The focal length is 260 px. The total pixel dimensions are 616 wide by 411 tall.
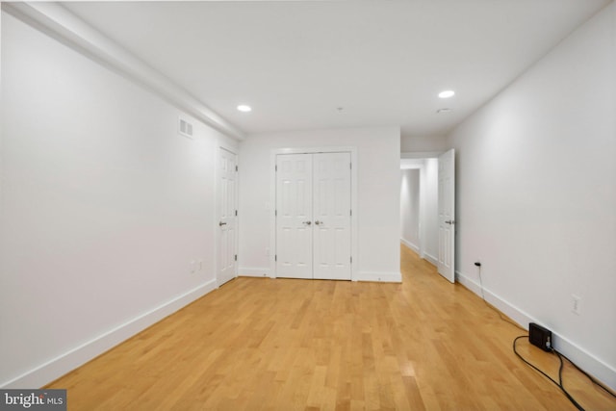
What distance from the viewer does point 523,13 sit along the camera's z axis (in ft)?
5.93

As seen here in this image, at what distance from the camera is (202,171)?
143 inches

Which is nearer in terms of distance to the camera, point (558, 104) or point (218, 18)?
point (218, 18)

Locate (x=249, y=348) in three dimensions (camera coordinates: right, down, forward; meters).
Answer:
(-0.50, 1.24, 2.27)

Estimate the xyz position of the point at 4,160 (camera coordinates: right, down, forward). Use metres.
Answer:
(-1.81, -0.27, 1.56)

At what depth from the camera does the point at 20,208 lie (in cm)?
164

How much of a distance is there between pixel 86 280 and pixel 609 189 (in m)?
3.84

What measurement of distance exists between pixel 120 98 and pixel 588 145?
12.5ft

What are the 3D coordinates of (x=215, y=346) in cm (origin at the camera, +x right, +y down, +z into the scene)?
(-81, 124, 230)

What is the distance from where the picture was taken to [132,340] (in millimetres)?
2404

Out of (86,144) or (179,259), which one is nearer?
(86,144)

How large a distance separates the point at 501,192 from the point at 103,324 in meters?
4.20

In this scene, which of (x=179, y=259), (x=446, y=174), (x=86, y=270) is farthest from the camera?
(x=446, y=174)

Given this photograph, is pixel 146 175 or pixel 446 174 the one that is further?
pixel 446 174

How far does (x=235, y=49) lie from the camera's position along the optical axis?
222 centimetres

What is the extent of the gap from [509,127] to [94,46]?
3976 millimetres

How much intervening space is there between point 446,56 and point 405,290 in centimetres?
304

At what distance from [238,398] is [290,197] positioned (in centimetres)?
324

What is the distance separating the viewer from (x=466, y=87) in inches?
115

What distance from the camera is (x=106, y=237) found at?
7.25 ft

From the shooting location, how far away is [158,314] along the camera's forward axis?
2789mm

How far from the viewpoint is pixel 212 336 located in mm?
2494

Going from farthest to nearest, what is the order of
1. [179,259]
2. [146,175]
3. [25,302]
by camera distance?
[179,259] > [146,175] > [25,302]
